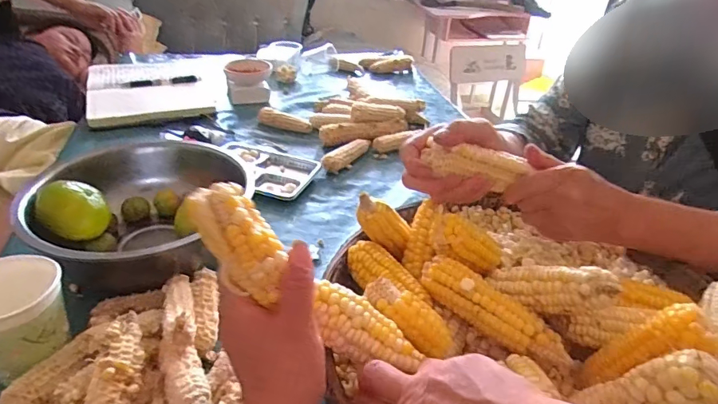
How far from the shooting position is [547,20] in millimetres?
2039

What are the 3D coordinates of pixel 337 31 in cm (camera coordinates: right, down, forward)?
(-9.9, -79.9, 217.4)

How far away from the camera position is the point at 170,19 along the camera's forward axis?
1.77 m

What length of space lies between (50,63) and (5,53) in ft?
0.36

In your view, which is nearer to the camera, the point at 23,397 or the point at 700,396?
the point at 700,396

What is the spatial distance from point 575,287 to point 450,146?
159mm

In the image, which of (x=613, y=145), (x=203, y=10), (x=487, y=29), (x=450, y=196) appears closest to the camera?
(x=450, y=196)

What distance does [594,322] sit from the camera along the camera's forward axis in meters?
0.37

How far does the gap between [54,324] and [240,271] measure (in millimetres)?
192

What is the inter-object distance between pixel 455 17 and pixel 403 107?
1.51 metres

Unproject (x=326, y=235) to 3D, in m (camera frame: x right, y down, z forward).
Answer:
(-0.039, 0.040, 0.566)

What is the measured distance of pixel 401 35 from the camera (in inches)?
86.46

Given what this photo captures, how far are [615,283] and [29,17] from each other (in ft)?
4.98

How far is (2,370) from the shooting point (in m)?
0.33

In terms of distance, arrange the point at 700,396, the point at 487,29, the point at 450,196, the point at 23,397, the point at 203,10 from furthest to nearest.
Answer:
the point at 487,29, the point at 203,10, the point at 450,196, the point at 23,397, the point at 700,396

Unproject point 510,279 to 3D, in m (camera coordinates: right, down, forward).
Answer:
(0.131, 0.067, 0.400)

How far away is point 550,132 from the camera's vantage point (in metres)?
0.67

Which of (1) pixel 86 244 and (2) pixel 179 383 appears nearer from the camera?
(2) pixel 179 383

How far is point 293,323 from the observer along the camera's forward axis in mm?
274

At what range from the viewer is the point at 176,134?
0.72 meters

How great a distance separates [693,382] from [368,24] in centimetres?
210.6

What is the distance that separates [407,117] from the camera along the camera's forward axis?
0.84 metres

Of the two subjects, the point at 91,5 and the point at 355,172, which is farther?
the point at 91,5
